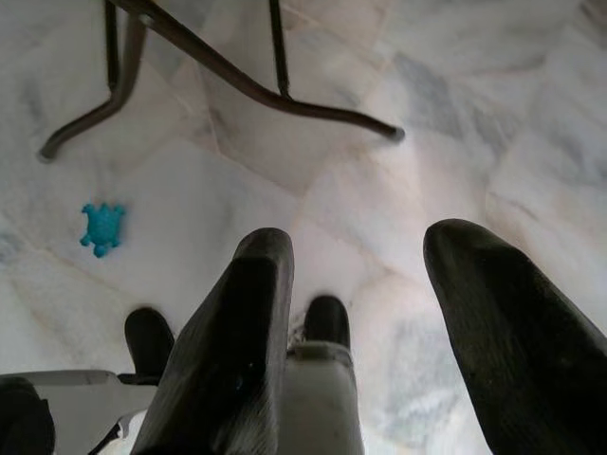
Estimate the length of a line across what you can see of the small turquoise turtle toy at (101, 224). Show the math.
Real span ≈ 9.3 cm
Opposite edges: (100, 257), (103, 203)
Apparent span = √((103 - 100)² + (257 - 203)²) = 54 px
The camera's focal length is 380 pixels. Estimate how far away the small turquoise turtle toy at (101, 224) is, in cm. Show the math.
Distance = focal length · real span / apparent span = 380 · 9.3 / 54 = 65.4 cm
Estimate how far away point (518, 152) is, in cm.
69.7
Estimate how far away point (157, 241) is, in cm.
66.0
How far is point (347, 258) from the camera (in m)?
0.661
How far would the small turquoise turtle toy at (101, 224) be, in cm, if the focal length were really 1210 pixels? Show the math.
Distance = focal length · real span / apparent span = 1210 · 9.3 / 54 = 208.4 cm
